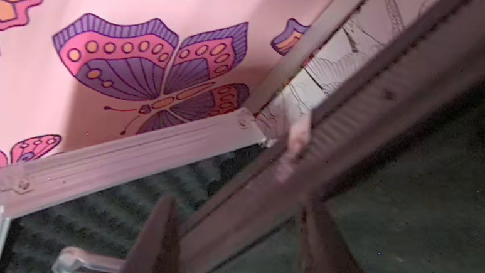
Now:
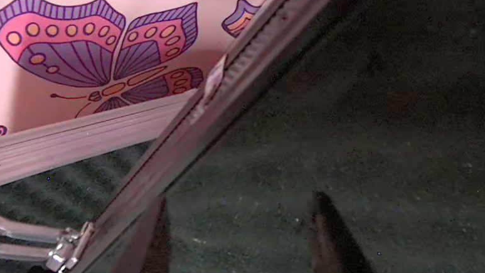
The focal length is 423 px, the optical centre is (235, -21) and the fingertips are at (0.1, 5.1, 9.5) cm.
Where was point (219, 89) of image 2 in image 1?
[309, 150]
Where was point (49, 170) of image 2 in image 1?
[109, 187]
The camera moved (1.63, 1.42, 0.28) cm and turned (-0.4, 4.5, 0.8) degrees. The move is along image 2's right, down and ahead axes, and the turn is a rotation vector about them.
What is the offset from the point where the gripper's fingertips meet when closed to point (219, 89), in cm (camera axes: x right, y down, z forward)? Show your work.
In image 1: (309, 150)
Lens distortion: small
With the camera's turn undone = (309, 150) rotated by (0.4, -4.5, -0.8) degrees = (277, 144)
Disparity in x = 277 − 219 = 58 px
Pixels from centre = 277 − 235 = 42 px
Depth = (focal length × move right − pixels from centre × move ahead) / disparity = (423 × 1.63 − 42 × 0.28) / 58 = (689.49 − 11.76) / 58 = 677.73 / 58 = 11.7 cm
Right of the camera ≈ -0.5 cm
Down from the camera ≈ 2.9 cm
Offset = (right, down, depth) − fingertips = (-0.5, 2.9, 11.7) − (0.1, 5.1, 9.5) = (-0.6, -2.2, 2.2) cm
Would the fingertips close on that exact spot? no
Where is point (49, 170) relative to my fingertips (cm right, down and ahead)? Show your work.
In image 1: (109, 187)
Lens distortion: small
With the camera's turn undone = (109, 187) rotated by (0.4, -4.5, -0.8) degrees = (75, 191)
Disparity in x = 75 − 49 = 26 px
Pixels from centre = 75 − 235 = -160 px
Depth = (focal length × move right − pixels from centre × move ahead) / disparity = (423 × 1.63 − (-160) × 0.28) / 26 = (689.49 − (-44.8)) / 26 = 734.29 / 26 = 28.2 cm
Right of the camera ≈ -12.4 cm
Down from the camera ≈ 11.9 cm
Offset = (right, down, depth) − fingertips = (-12.4, 11.9, 28.2) − (0.1, 5.1, 9.5) = (-12.5, 6.8, 18.7) cm
Would the fingertips close on that exact spot? no
